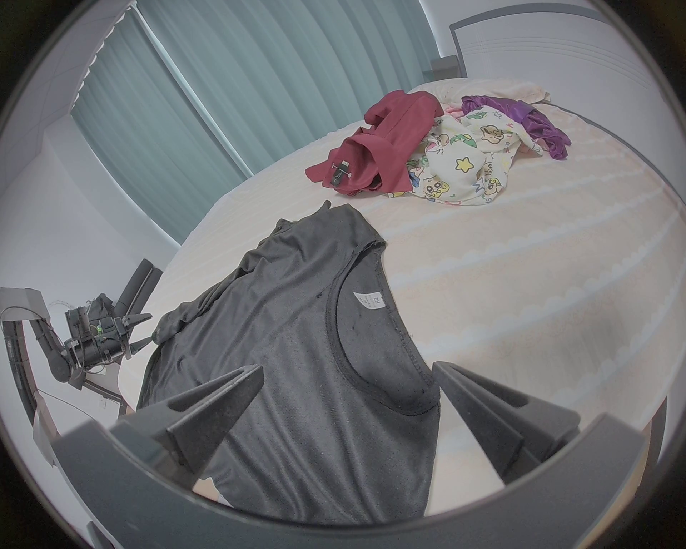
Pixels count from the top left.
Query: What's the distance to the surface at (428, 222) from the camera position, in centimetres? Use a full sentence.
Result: The surface at (428, 222) sits 21.9cm from the camera.
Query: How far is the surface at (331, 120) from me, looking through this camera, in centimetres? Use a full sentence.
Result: The surface at (331, 120) lies at roughly 114.7cm from the camera.
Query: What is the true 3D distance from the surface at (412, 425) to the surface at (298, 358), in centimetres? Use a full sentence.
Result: In the real scene, the surface at (412, 425) and the surface at (298, 358) are separated by 12.4cm, point to point.
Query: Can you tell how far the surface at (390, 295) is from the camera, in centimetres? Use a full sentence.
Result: The camera is separated from the surface at (390, 295) by 18.4cm.
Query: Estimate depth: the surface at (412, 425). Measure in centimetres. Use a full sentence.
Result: In camera coordinates, the surface at (412, 425) has a depth of 10.6cm.
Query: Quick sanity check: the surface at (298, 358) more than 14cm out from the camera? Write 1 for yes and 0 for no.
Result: 1
